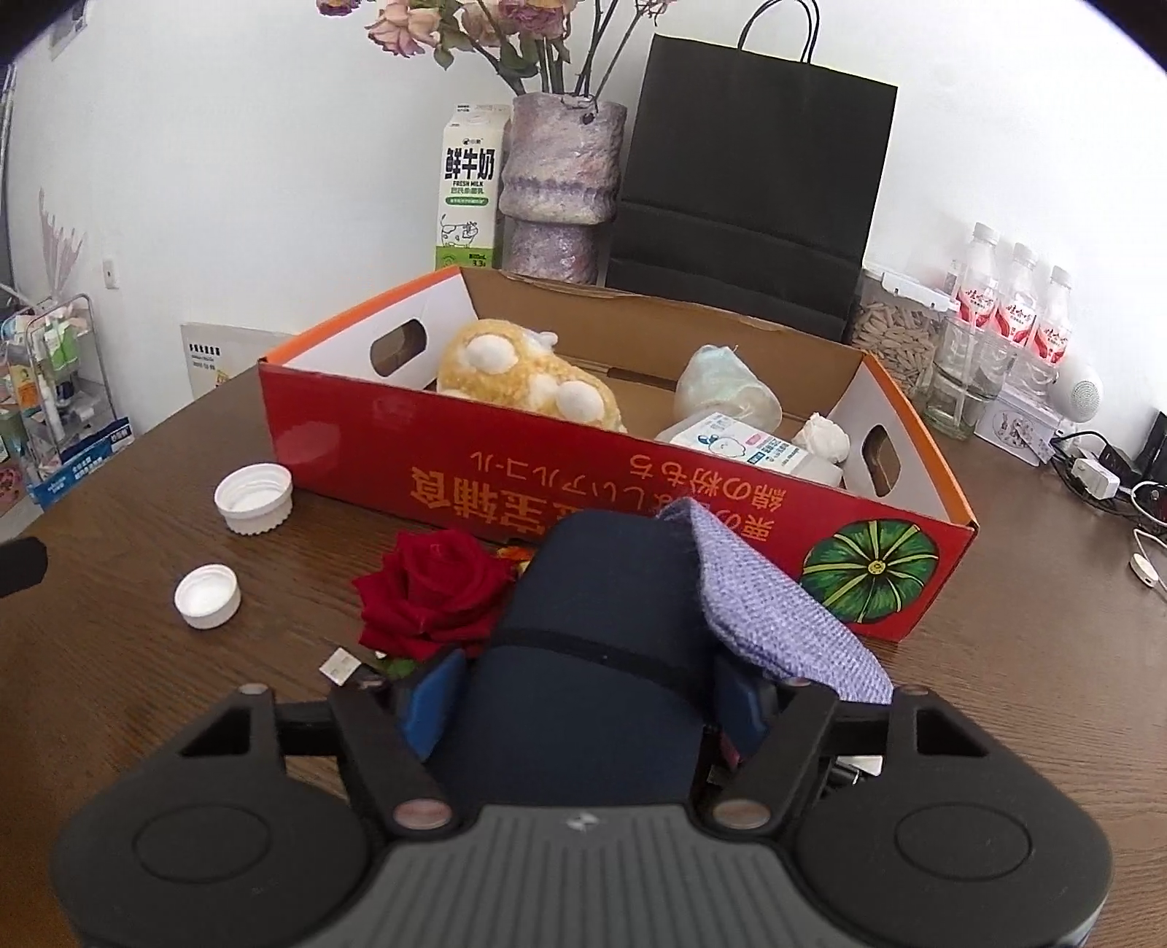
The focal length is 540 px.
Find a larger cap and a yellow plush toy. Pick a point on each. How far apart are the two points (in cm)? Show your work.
Larger cap: at (254, 497), depth: about 23.4 cm
Yellow plush toy: at (525, 379), depth: about 27.0 cm
Gap in the image plane: about 14.6 cm
Depth gap = 27.0 - 23.4 = 3.6 cm
Distance = sqrt(gap in the image plane^2 + depth gap^2) = sqrt(14.6^2 + 3.6^2) = 15.0 cm
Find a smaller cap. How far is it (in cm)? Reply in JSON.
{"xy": [207, 596], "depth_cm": 18.7}
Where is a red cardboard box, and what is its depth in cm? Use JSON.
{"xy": [510, 467], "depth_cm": 21.7}
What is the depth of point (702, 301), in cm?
52.9
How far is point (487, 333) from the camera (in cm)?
26.4
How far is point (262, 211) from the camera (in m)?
0.723
